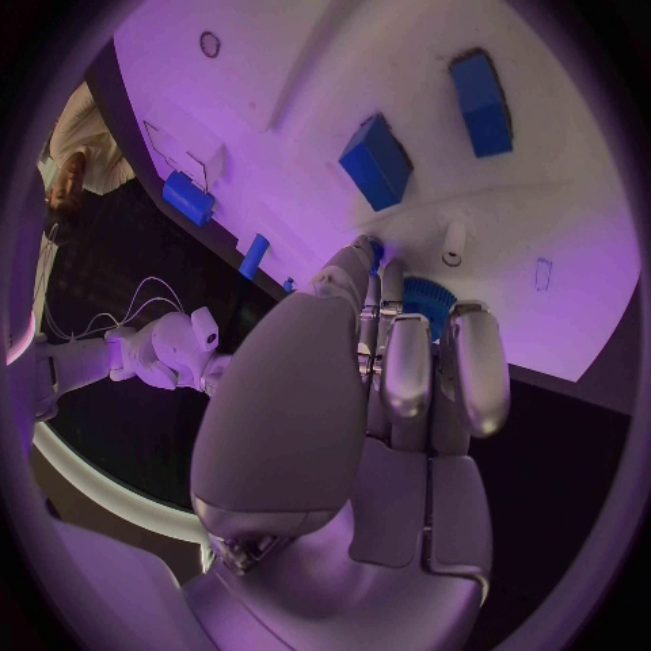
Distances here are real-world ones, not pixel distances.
dist the spot at pixel <318, 175> to the spot at pixel <195, 214> ... 17.5 cm
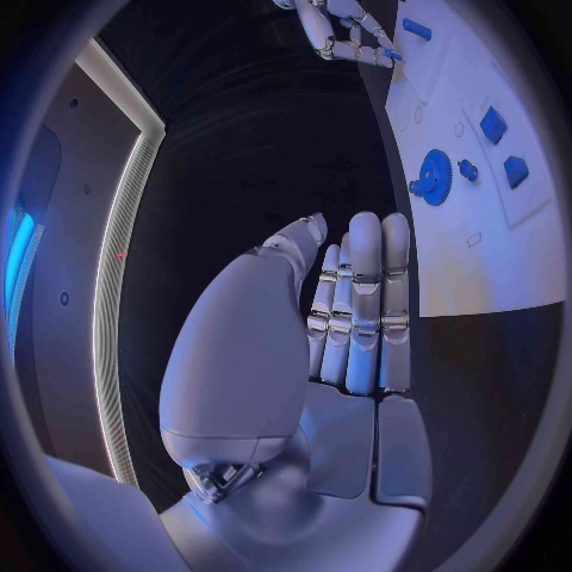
dist the spot at pixel <222, 114> to the spot at pixel <303, 191> ... 93.7 cm
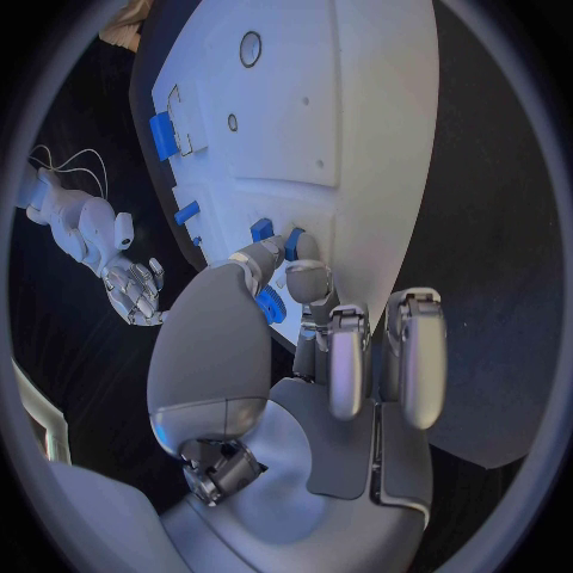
dist the spot at pixel <337, 188> to the spot at pixel <293, 148> ... 3.6 cm
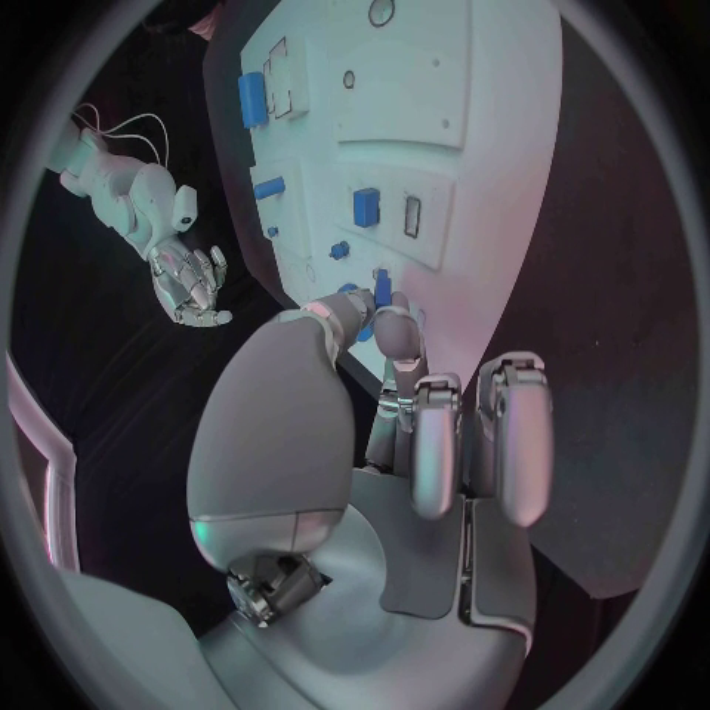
dist the spot at pixel <327, 187> to the spot at pixel <345, 228> ... 4.4 cm
